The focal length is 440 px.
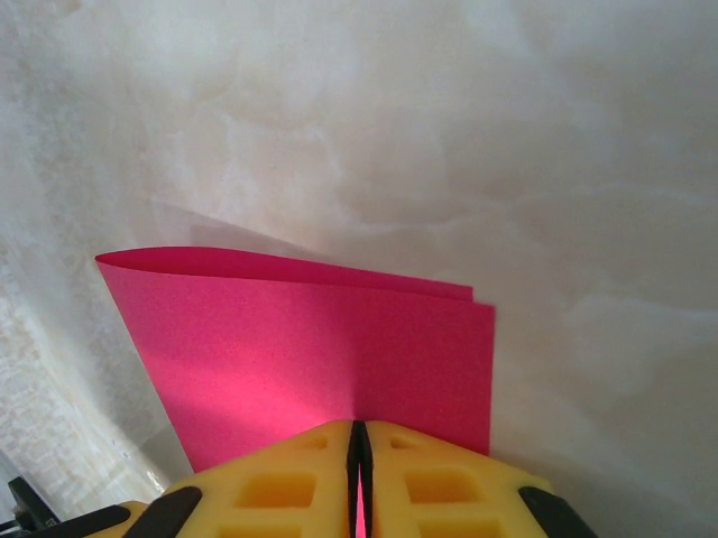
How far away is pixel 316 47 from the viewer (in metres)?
0.068

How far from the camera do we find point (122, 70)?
99 mm

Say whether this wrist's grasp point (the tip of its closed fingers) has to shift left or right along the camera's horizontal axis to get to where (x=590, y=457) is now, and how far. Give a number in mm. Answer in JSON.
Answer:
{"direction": "right", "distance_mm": 34}

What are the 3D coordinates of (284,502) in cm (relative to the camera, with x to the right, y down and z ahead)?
(-1.2, 3.7, 7.1)

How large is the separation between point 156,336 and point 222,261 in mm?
41

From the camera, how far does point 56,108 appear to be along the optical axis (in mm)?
124

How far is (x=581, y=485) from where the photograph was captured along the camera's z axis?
68 millimetres

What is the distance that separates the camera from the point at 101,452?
0.223m

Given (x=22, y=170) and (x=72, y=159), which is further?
(x=22, y=170)

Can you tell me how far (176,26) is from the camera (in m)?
0.084

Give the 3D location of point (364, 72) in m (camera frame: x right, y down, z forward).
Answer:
(0.001, -0.030, 0.065)

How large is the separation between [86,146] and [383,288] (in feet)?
0.325

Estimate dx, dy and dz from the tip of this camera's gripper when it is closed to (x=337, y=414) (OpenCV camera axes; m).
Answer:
(-0.005, -0.005, 0.002)

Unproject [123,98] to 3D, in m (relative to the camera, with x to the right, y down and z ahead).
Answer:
(-0.055, -0.041, 0.103)

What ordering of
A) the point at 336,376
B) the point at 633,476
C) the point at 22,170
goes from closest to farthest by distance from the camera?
1. the point at 633,476
2. the point at 336,376
3. the point at 22,170

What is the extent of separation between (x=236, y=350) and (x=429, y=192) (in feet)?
0.210

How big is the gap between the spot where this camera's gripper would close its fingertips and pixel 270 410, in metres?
0.027

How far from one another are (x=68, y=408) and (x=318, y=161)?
0.755ft

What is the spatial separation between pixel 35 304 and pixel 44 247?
0.158 feet

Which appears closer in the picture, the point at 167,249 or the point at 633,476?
the point at 633,476

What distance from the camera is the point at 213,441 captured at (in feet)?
0.433

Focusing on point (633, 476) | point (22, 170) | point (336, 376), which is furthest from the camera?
point (22, 170)

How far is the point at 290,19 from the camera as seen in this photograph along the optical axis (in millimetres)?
69

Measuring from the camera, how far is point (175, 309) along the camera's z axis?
11.2cm

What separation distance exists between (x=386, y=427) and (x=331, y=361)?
0.017 metres

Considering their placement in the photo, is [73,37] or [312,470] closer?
[312,470]

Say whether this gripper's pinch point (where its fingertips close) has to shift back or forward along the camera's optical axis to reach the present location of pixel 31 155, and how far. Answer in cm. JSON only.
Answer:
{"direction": "forward", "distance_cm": 5.1}
